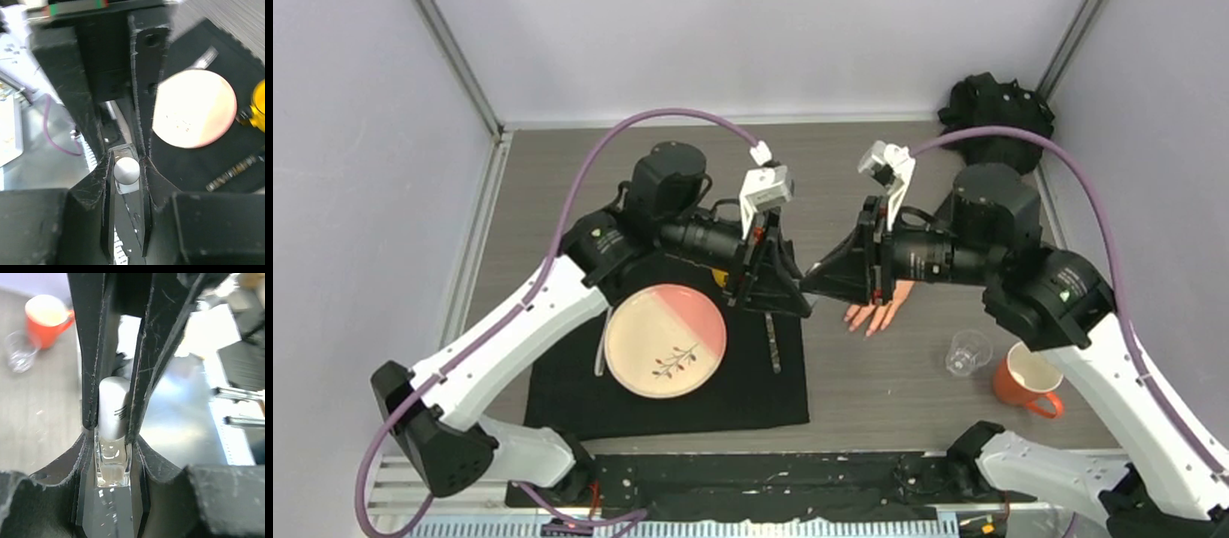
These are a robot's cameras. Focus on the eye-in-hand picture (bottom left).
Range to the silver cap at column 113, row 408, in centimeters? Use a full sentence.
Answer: Seen from the camera, the silver cap at column 113, row 408 lies at a depth of 10.2 cm.
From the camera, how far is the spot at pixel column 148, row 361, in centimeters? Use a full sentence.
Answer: In this image, the depth of the spot at pixel column 148, row 361 is roughly 9.1 cm.
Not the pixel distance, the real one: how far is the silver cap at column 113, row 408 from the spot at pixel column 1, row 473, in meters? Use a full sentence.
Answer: The direct distance between the silver cap at column 113, row 408 and the spot at pixel column 1, row 473 works out to 0.072 m.
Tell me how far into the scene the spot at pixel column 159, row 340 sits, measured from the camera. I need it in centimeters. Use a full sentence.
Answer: The depth of the spot at pixel column 159, row 340 is 8.7 cm.
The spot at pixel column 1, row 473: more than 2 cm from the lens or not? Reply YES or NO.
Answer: YES
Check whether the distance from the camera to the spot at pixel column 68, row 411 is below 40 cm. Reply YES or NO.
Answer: NO
